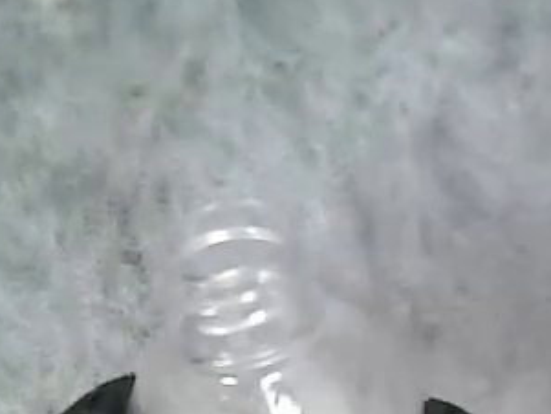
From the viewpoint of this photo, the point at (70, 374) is 0.18 metres away.
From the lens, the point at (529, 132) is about 0.14 metres away.
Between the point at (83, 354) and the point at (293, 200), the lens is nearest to the point at (293, 200).
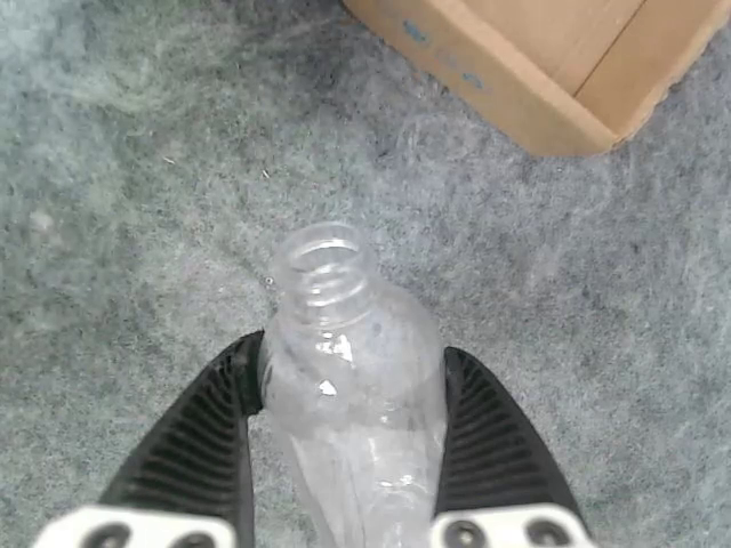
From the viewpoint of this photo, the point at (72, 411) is 0.19 metres away.
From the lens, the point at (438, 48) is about 0.15 metres away.
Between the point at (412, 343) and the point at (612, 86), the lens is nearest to the point at (412, 343).
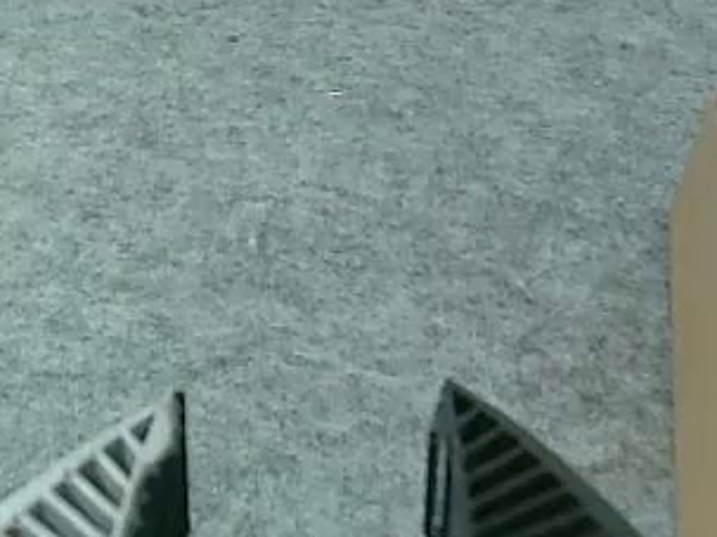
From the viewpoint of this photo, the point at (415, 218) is 0.36 metres away.
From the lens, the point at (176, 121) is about 0.38 metres away.
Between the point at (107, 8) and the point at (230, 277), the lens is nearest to the point at (230, 277).
